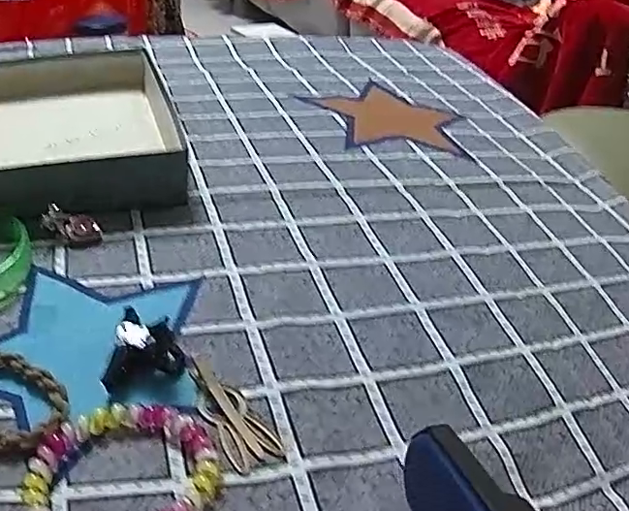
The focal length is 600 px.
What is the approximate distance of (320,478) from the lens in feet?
0.679

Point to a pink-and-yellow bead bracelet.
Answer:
(118, 482)

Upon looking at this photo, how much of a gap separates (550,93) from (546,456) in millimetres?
888

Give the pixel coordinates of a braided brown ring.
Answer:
(1, 398)

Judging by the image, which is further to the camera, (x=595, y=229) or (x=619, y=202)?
(x=619, y=202)

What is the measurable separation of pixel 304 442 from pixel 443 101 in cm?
41.1

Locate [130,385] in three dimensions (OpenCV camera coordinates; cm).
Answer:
(-7.3, 5.3, 22.7)

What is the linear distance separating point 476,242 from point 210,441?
0.210 metres

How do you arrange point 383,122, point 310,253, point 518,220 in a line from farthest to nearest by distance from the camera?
1. point 383,122
2. point 518,220
3. point 310,253

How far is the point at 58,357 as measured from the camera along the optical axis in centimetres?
23.3

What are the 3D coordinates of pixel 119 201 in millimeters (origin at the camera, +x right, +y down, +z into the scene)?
(-109, -31, 323)

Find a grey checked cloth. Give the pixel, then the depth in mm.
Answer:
[408, 379], 255 mm

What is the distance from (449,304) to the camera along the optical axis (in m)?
0.300

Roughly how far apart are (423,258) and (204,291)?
0.407 ft

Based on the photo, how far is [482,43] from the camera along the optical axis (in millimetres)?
1196

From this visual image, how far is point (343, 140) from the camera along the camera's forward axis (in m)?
0.441

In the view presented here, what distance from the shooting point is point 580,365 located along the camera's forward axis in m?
0.277

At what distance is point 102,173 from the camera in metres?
0.309

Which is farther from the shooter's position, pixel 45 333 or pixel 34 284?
pixel 34 284

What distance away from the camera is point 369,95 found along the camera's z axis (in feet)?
1.726
